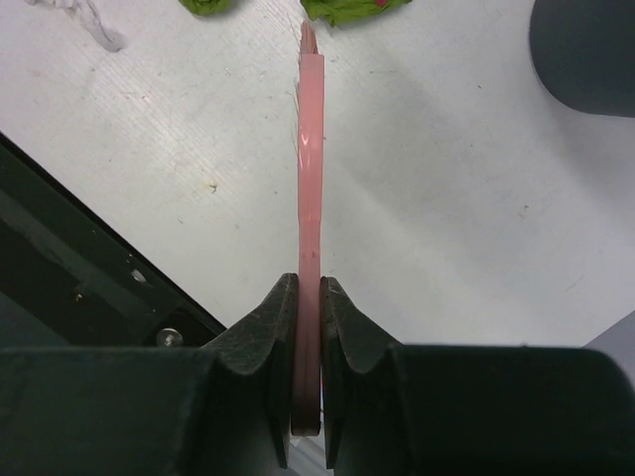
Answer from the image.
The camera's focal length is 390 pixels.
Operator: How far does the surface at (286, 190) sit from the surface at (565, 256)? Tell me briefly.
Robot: Around 0.302 m, point to point.
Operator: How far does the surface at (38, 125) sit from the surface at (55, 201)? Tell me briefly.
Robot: Around 0.074 m, point to point.
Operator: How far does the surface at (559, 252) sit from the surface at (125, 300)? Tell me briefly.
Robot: Around 0.467 m, point to point.
